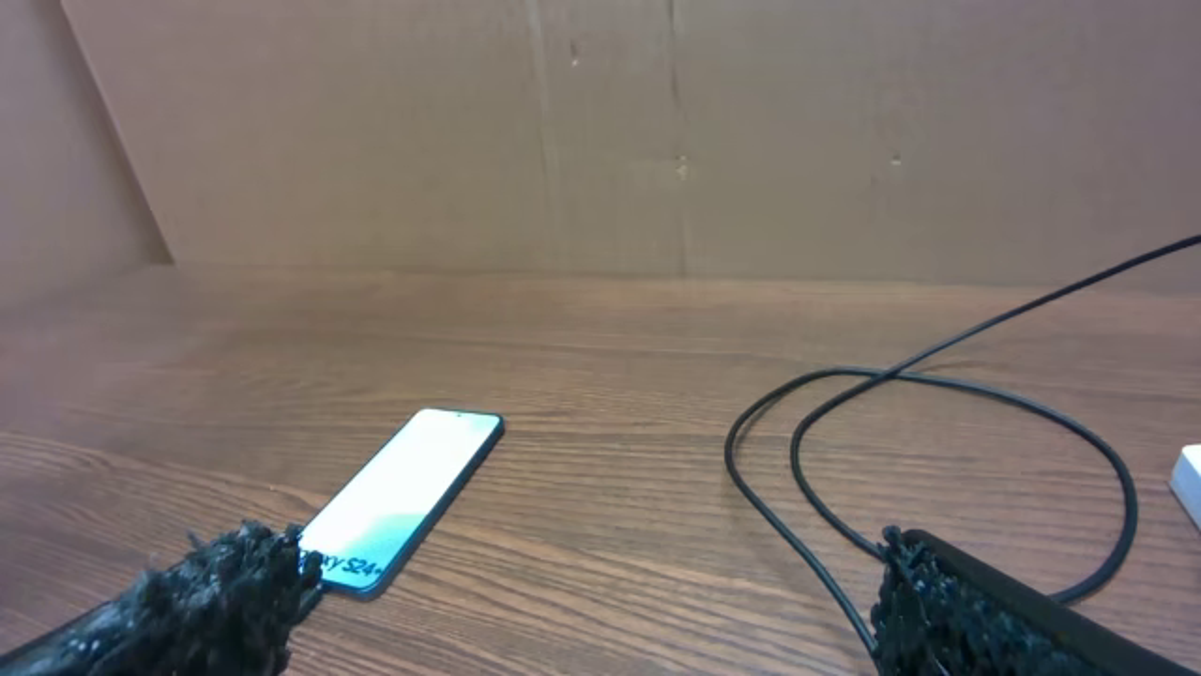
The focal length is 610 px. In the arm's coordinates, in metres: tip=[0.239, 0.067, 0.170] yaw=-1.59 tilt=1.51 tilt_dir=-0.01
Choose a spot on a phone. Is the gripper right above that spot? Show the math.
Phone: at (368, 528)
Where the gripper would land: below the image
Error right in the image ≈ -0.156 m
Error up in the image ≈ 0.193 m
Image right, in the arm's axes = (cos(yaw), sin(yaw)) = (cos(-1.59), sin(-1.59)) = (-0.019, -1.000)
Image up, in the arm's axes = (-sin(yaw), cos(yaw)) = (1.000, -0.019)
Move = error right × image right + error up × image up = -0.156 × (-0.019, -1.000) + 0.193 × (1.000, -0.019) = (0.196, 0.152) m
New position = tip + move = (0.239, 0.067) + (0.196, 0.152) = (0.435, 0.219) m
Distance to move = √(0.196² + 0.152²) = 0.248 m
Lined up (within 0.02 m)? 0.248 ≥ 0.02, so no
